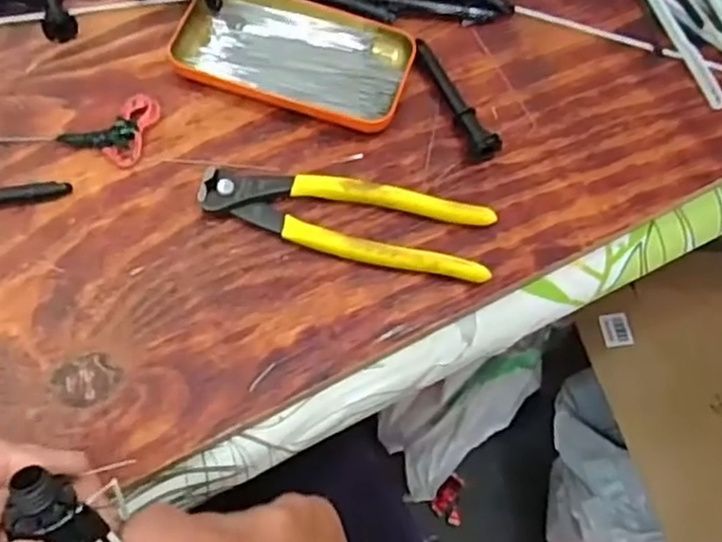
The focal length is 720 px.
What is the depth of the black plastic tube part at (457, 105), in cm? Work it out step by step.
Edge pixels: (422, 39), (489, 158)
Physical size parallel to the image plane: about 8.5 cm
Size in the image = sqrt((489 - 422)^2 + (158 - 39)^2) = 137 px
Distance from the camera = focal length * physical size / size in the image = 720 * 8.5 / 137 = 44.7 cm
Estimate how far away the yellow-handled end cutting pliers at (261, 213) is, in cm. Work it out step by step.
Edge pixels: (206, 170), (494, 222)
Physical size parallel to the image plane: about 16.5 cm
Size in the image = sqrt((494 - 206)^2 + (222 - 170)^2) = 293 px
Distance from the camera = focal length * physical size / size in the image = 720 * 16.5 / 293 = 40.5 cm
